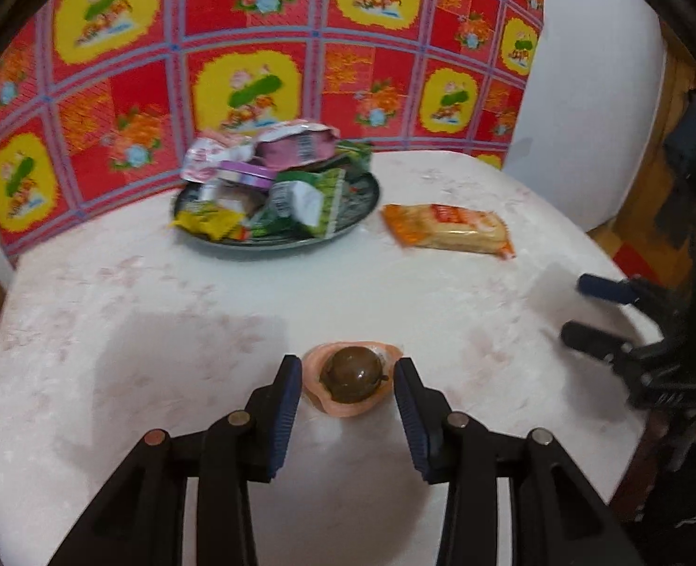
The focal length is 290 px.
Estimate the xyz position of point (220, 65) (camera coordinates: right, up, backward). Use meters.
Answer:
(-0.126, 0.218, -0.206)

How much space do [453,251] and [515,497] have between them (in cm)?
17.6

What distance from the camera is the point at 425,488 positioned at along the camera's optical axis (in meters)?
0.09

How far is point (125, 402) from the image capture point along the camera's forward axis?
0.330ft

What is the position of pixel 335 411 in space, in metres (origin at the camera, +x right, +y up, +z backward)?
(-0.005, -0.054, -0.113)

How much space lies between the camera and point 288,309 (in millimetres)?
154

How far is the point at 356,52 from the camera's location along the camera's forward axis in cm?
25.7

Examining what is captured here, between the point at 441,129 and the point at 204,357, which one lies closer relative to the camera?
the point at 204,357

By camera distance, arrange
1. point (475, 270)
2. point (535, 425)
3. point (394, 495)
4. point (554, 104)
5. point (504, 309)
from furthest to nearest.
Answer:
1. point (554, 104)
2. point (475, 270)
3. point (504, 309)
4. point (535, 425)
5. point (394, 495)

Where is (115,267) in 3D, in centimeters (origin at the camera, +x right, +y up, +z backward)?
(-17.5, 1.2, -16.5)

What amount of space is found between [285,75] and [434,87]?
0.22m

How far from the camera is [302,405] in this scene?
0.12m

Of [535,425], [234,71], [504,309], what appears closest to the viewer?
[535,425]

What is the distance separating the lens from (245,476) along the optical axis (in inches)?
2.40

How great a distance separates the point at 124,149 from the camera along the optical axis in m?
0.21

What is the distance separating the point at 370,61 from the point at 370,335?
320mm

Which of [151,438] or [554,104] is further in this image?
[554,104]

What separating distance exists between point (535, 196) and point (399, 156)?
182 millimetres

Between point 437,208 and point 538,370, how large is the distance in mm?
137

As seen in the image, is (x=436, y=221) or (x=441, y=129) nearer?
(x=436, y=221)

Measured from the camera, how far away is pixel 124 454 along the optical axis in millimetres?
82

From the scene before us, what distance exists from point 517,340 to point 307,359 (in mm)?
121

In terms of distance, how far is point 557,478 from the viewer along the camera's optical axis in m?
0.05
